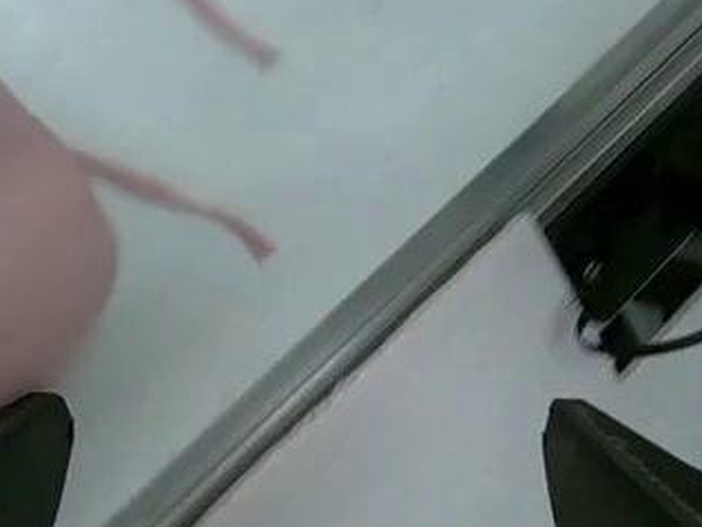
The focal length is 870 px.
Operator: How far into the scene is the point at column 151, row 317, counting from the camera?
A) 174.9 cm B) 38.4 cm C) 81.9 cm
Robot: B) 38.4 cm
Operator: Depth of the point at column 658, row 353 from the viewer?
A) 51.6 cm B) 89.7 cm
Robot: A) 51.6 cm
Operator: If I'm looking through this camera, how far away is the point at column 344, row 52?
A) 41.2 cm B) 65.9 cm
Robot: A) 41.2 cm
Operator: Distance from camera to the point at column 463, row 240 minus distance to the point at column 133, row 497: what is it?
A) 7.0 cm B) 12.9 cm C) 3.8 cm D) 2.1 cm
Robot: A) 7.0 cm
Operator: Tell me how far into the scene the point at column 508, row 468 sits, measured from the camera.
A) 49.0 cm B) 284.5 cm C) 158.2 cm D) 88.0 cm
Robot: A) 49.0 cm
Operator: Give me the direct distance from the point at column 359, row 98 to the point at column 344, row 52. Measure in cm.
Robot: 2.3 cm
